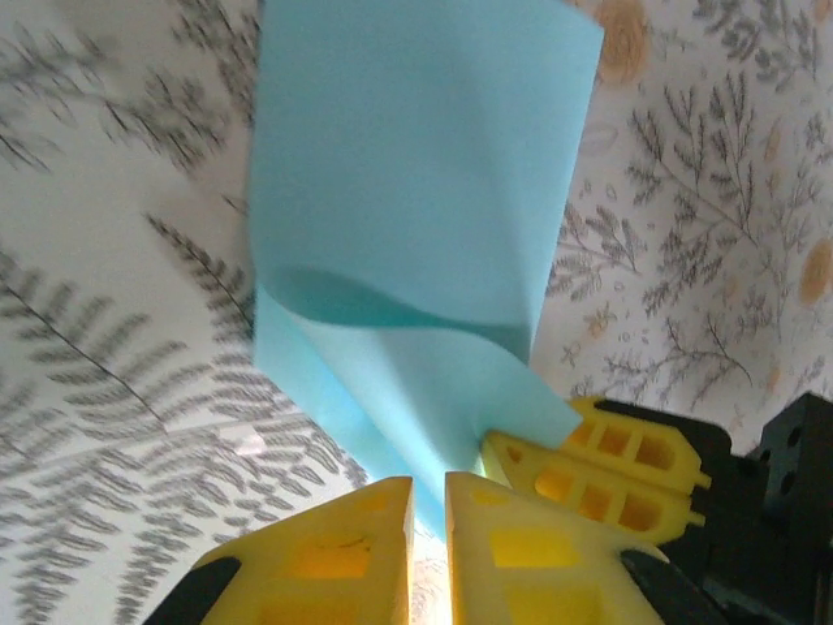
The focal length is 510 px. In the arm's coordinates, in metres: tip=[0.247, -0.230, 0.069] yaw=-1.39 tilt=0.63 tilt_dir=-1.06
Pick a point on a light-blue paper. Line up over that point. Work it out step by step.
Light-blue paper: at (418, 124)
Going straight down, the gripper lands at: (320, 404)
Gap right in the picture ≈ 0.032 m
Gap up in the picture ≈ 0.071 m
Picture right, in the arm's axes = (cos(yaw), sin(yaw)) = (cos(-1.39), sin(-1.39)) = (0.180, -0.984)
Picture up, in the arm's axes = (-sin(yaw), cos(yaw)) = (0.984, 0.180)
Move = gap right × picture right + gap up × picture up = 0.032 × (0.180, -0.984) + 0.071 × (0.984, 0.180) = (0.076, -0.019) m
Goal = tip + move = (0.247, -0.230) + (0.076, -0.019) = (0.323, -0.249) m
Distance to move = √(0.076² + (-0.019)²) = 0.078 m
Lined up before the move (within 0.02 m)? 0.078 ≥ 0.02, so no
